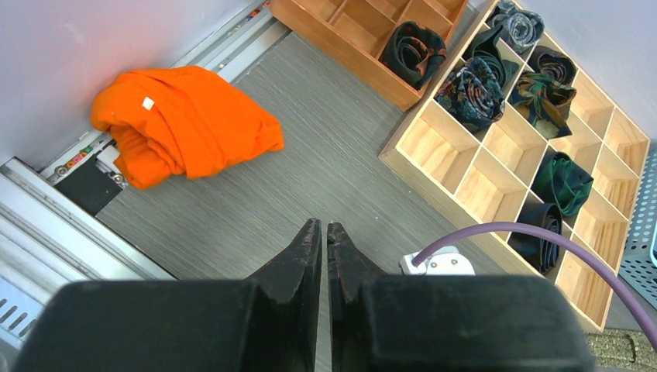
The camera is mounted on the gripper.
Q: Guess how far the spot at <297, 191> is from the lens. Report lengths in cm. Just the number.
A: 44.6
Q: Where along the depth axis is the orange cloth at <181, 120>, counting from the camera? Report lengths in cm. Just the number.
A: 35.3
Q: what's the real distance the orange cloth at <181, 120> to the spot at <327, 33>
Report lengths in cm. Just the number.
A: 24.8
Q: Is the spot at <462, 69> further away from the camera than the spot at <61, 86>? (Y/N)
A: Y
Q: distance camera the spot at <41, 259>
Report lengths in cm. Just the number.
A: 33.4
